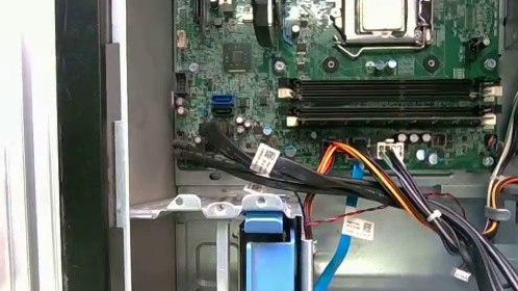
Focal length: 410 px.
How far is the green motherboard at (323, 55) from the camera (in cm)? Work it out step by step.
Real size ~ 24.2 cm
Edges: (176, 55), (498, 55)
Size in the image = 498 - 176 = 322 px
Distance from the camera = focal length * real size / size in the image = 410 * 24.2 / 322 = 30.8 cm
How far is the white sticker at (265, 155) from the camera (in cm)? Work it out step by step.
Real size ~ 1.8 cm
Edges: (258, 172), (270, 146)
Size in the image = sqrt((270 - 258)**2 + (172 - 146)**2) = 29 px
Distance from the camera = focal length * real size / size in the image = 410 * 1.8 / 29 = 25.4 cm
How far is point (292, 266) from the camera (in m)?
0.18
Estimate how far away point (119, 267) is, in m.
0.17
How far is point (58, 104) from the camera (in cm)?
16.4
